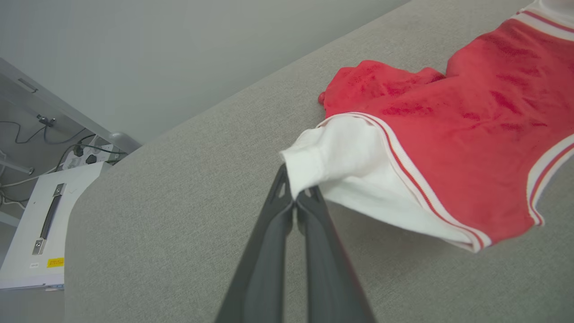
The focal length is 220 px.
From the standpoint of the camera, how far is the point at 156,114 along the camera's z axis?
55.8cm

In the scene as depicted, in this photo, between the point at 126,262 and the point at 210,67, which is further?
the point at 210,67

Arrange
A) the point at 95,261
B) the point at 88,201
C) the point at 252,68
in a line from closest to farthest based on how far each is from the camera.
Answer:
the point at 95,261
the point at 88,201
the point at 252,68

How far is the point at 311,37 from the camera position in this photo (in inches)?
23.86

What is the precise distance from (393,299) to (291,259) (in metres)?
0.105

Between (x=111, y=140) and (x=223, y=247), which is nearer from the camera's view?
(x=223, y=247)

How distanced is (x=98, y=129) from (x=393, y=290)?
0.665 metres

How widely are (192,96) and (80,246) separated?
39.6 centimetres

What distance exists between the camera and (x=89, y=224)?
1.026 ft

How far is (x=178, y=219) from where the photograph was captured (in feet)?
0.920

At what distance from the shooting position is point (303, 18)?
0.555m

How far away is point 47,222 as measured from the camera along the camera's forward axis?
1.727ft

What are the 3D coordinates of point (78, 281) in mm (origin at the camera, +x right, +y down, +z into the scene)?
(-282, 171, 278)

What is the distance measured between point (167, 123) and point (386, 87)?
1.819 ft

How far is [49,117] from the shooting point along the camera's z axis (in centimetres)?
100.9

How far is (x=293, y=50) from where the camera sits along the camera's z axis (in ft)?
2.007

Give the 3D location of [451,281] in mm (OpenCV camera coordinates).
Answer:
(160, 124, 206)

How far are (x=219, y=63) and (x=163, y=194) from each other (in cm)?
36.7

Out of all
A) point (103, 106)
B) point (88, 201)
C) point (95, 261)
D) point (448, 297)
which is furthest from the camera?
point (103, 106)

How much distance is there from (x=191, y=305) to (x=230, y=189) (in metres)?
0.135

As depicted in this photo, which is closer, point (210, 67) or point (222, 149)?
point (222, 149)

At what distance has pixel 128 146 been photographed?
0.584 meters

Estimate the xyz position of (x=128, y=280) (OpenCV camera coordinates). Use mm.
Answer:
(-194, 154, 258)
